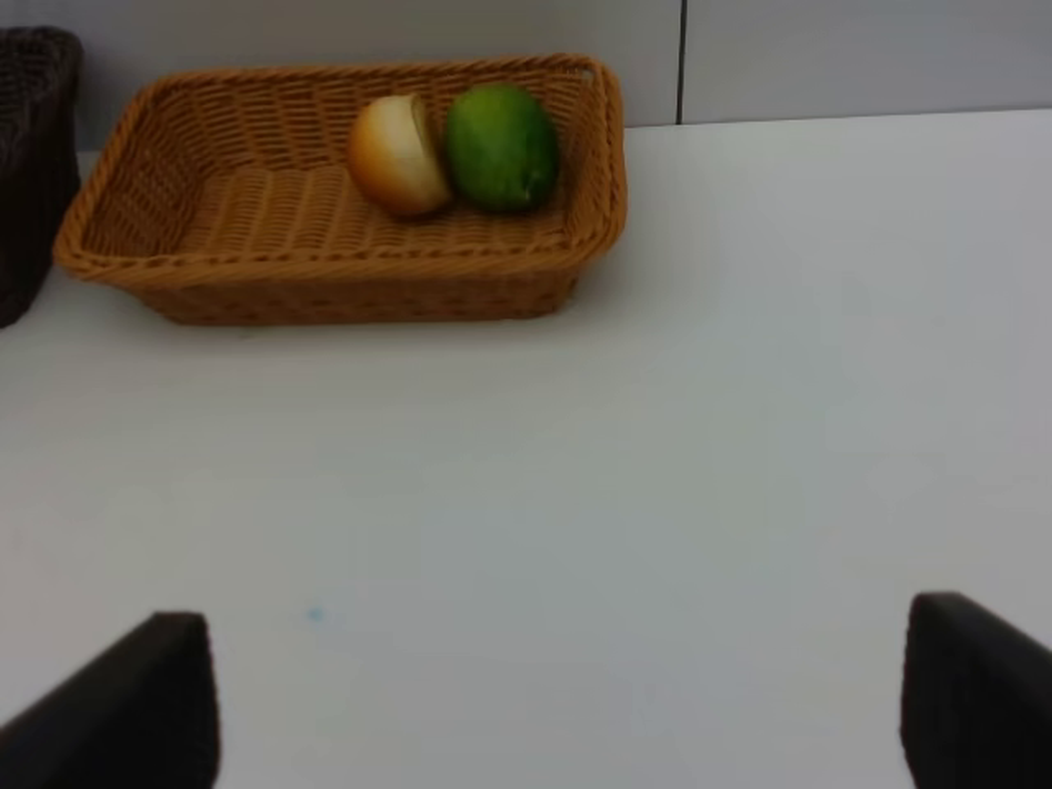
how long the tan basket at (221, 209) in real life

~0.278 m

